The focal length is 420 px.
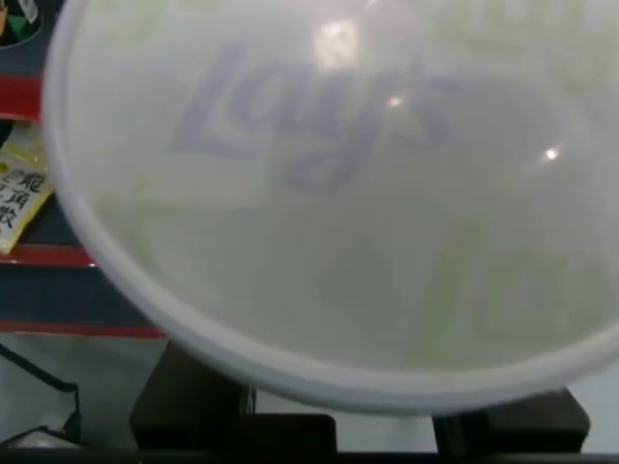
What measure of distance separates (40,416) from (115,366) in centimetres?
20.5

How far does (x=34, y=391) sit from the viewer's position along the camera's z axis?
3.468 feet

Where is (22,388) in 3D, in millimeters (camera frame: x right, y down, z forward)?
(-735, 402, 1056)

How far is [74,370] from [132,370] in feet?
0.49

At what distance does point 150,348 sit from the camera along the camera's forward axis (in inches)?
44.80

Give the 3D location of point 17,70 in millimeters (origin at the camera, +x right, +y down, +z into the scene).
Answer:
(-257, -143, 362)

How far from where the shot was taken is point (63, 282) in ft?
3.50

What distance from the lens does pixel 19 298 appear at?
104.0cm

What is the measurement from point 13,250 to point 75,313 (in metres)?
0.38

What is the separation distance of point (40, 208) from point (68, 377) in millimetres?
570

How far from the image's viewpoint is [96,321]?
104.3 cm

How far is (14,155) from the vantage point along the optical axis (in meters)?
0.76

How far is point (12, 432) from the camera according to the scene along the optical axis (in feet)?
3.35

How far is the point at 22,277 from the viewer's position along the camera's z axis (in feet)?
3.47

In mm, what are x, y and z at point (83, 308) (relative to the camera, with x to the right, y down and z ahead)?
(-572, 194, 1049)

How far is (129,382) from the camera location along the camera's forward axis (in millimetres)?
1109

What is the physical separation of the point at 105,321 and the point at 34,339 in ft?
0.77
